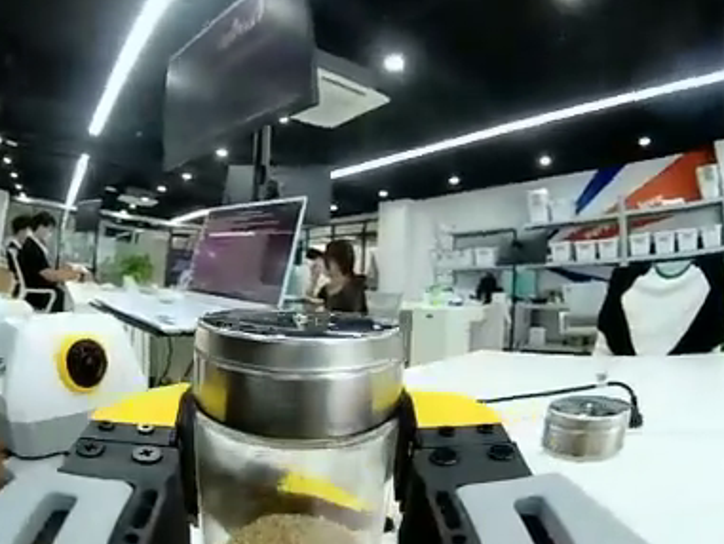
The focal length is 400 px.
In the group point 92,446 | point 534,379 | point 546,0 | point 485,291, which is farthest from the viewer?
point 485,291

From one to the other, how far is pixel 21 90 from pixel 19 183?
2.966m

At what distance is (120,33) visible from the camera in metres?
2.509

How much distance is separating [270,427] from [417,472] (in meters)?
0.034

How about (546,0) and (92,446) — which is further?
(546,0)

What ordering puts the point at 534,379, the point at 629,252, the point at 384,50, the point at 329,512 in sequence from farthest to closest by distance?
the point at 629,252 → the point at 384,50 → the point at 534,379 → the point at 329,512

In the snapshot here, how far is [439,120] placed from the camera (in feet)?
14.459

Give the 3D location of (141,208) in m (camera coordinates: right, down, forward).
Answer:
(-3.651, -0.987, 5.892)

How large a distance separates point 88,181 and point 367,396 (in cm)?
722.2

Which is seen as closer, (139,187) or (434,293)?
(434,293)

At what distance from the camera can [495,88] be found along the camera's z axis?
3.645 m

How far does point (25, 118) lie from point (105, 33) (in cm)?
265.8

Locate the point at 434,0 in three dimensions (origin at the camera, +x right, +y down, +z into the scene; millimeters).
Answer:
(615, -1943, 2433)

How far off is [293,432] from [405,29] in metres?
3.368

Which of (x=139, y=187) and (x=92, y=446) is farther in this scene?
(x=139, y=187)

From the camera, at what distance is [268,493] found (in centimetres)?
8.6

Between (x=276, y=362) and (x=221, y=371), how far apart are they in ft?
0.049

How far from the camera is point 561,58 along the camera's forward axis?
117.96 inches

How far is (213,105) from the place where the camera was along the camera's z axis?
815 millimetres

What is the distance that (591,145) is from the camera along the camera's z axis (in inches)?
187.58

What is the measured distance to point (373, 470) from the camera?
0.098 metres

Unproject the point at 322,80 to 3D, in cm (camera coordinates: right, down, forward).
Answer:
(-28.9, -151.8, 293.0)

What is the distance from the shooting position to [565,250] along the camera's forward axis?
488.2cm
